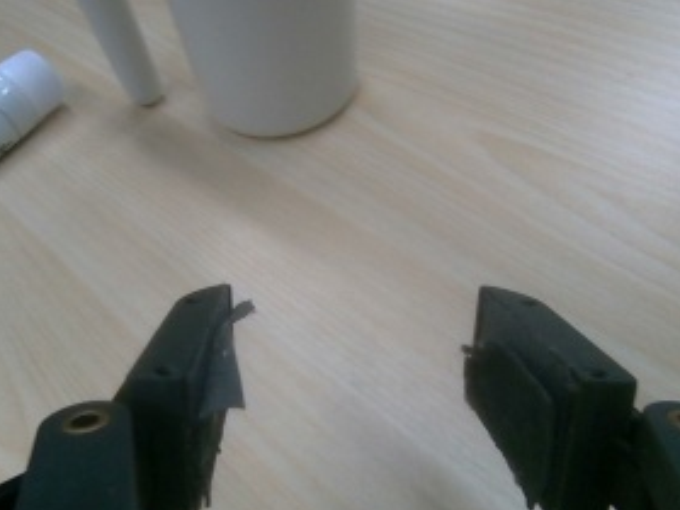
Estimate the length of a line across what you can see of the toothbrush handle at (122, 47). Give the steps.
Real size ≈ 1.7 cm
Edge pixels: (107, 55), (142, 38)
Size in the image = √((142 − 107)² + (55 − 38)²) = 39 px
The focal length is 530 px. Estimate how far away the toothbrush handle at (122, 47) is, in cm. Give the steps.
Distance from the camera = focal length × real size ÷ size in the image = 530 × 1.7 ÷ 39 = 23.1 cm
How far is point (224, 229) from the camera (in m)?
0.200
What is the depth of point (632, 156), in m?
0.190
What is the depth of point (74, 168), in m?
0.235
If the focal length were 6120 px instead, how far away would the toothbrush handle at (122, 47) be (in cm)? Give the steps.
Distance from the camera = focal length × real size ÷ size in the image = 6120 × 1.7 ÷ 39 = 266.8 cm
